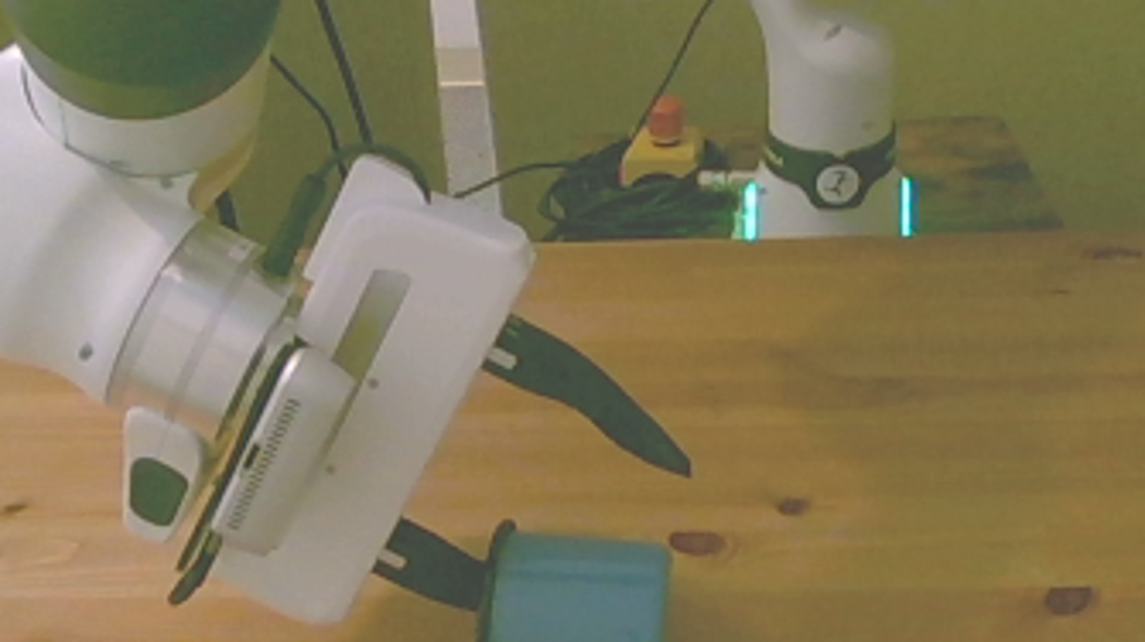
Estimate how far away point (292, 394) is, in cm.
53.3
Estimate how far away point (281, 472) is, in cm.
56.0
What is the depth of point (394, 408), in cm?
54.3
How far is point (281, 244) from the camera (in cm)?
53.0
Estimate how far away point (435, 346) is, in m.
0.532
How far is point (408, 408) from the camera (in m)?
0.543
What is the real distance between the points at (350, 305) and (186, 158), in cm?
9.2
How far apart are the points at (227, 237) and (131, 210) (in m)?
0.037
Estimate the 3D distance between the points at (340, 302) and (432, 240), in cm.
4.6
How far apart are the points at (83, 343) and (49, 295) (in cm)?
2.2
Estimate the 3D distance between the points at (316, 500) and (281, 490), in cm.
1.5
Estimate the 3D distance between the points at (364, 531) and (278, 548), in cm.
3.9
